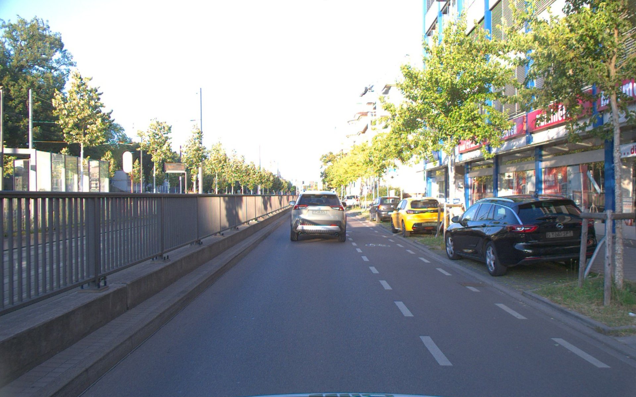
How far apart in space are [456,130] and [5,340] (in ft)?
48.8

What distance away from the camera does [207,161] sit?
50.6 meters

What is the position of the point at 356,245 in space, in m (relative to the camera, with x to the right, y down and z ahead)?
(1.04, 1.49, 16.49)

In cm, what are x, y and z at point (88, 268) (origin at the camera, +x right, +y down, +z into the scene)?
(-239, 70, 543)

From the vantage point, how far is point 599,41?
703cm

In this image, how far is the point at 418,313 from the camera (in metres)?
7.14

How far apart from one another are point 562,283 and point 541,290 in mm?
760

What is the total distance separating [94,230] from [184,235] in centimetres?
380

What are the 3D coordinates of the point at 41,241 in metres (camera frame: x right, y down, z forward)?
(-2.42, 0.38, 4.61)

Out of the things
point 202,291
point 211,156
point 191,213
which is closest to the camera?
point 202,291

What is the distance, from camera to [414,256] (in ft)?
46.4

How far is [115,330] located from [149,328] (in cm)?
35

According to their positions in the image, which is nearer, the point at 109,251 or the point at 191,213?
the point at 109,251

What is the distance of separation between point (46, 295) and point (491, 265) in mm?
8432

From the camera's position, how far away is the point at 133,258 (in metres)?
6.91

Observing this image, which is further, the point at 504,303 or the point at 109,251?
the point at 504,303

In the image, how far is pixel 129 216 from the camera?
673 centimetres

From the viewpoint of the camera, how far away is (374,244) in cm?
1727

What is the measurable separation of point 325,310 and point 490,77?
37.6 ft

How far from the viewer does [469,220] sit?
1218 centimetres

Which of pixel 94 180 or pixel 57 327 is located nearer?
pixel 57 327

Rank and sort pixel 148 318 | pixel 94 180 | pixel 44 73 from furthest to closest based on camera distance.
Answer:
pixel 44 73 > pixel 94 180 > pixel 148 318

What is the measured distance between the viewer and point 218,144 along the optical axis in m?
51.0
